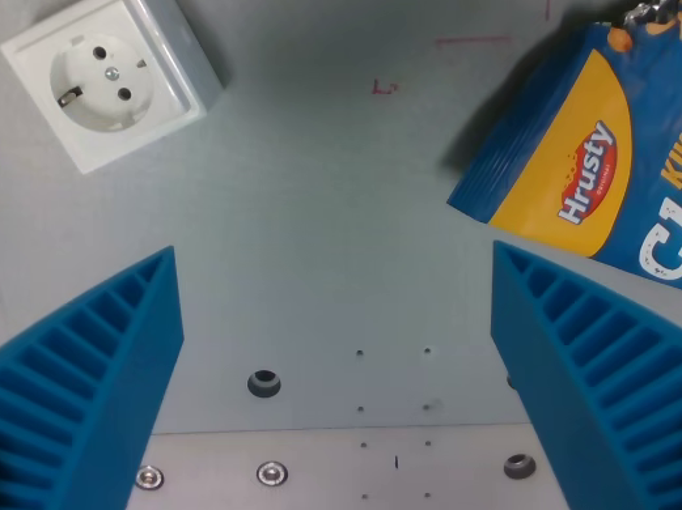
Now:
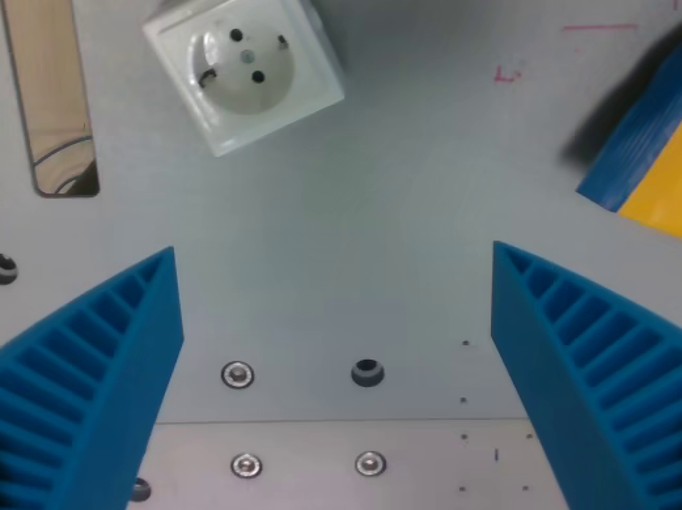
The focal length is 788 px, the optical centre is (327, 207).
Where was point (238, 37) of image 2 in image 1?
[102, 54]
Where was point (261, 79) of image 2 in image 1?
[127, 96]
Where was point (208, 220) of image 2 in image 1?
[96, 234]
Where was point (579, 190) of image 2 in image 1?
[450, 202]
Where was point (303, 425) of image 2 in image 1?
[204, 437]
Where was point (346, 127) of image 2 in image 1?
[228, 141]
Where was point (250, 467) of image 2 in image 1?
[153, 479]
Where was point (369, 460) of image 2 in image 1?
[271, 470]
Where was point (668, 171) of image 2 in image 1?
[536, 183]
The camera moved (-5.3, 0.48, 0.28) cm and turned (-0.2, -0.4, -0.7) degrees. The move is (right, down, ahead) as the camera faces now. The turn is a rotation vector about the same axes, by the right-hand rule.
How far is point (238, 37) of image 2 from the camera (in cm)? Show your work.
Match in image 1: (102, 54)
Lens distortion: small
With the camera's turn undone = (102, 54) rotated by (0.2, 0.4, 0.7) degrees = (110, 49)
Parallax in x = 110 − 238 = -128 px
Pixels from centre = 110 − 327 = -217 px
Depth = (focal length × move right − pixels from centre × move ahead) / parallax = (788 × (-5.3) − (-217) × 0.28) / (-128) = (-4176.4 − (-60.76)) / (-128) = -4115.64 / (-128) = 32.2 cm
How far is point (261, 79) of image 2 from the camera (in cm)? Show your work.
Match in image 1: (127, 96)
Lens distortion: small
With the camera's turn undone = (127, 96) rotated by (0.2, 0.4, 0.7) degrees = (134, 91)
Parallax in x = 134 − 261 = -127 px
Pixels from centre = 134 − 327 = -193 px
Depth = (focal length × move right − pixels from centre × move ahead) / parallax = (788 × (-5.3) − (-193) × 0.28) / (-127) = (-4176.4 − (-54.04)) / (-127) = -4122.36 / (-127) = 32.5 cm
